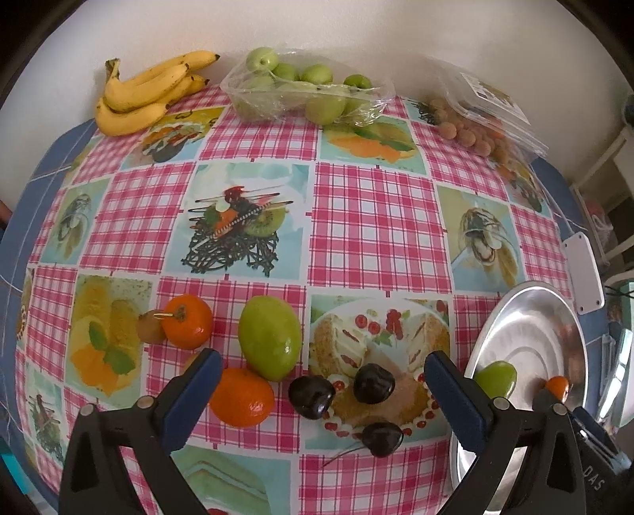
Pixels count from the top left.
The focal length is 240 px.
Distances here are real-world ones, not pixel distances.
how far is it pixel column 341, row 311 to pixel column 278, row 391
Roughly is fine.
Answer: Just about 0.07 m.
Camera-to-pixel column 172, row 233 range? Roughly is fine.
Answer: Close to 0.18 m.
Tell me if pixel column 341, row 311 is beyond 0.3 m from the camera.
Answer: No.
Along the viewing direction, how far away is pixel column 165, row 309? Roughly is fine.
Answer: Approximately 0.14 m.
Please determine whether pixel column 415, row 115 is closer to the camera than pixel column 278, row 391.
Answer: No.
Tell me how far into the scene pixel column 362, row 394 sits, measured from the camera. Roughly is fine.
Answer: It's 0.14 m away.
